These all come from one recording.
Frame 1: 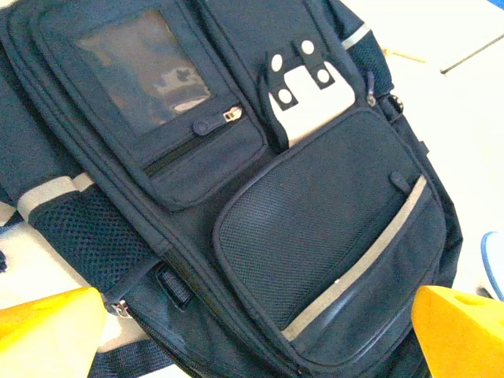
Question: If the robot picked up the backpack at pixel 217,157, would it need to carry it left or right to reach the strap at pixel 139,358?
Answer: Left.

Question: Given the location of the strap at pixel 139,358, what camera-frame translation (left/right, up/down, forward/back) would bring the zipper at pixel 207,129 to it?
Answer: 0.045 m to the left; 0.165 m down; 0.026 m back.

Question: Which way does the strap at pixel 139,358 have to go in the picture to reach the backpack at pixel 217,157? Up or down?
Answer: Up.

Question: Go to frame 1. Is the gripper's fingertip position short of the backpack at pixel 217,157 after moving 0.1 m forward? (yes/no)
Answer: Yes.

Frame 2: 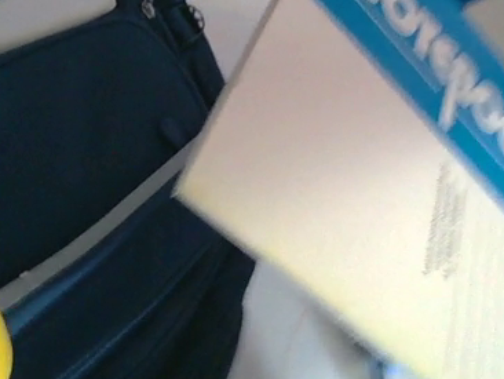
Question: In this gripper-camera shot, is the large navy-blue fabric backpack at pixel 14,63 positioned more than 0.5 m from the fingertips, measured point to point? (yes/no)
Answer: No.

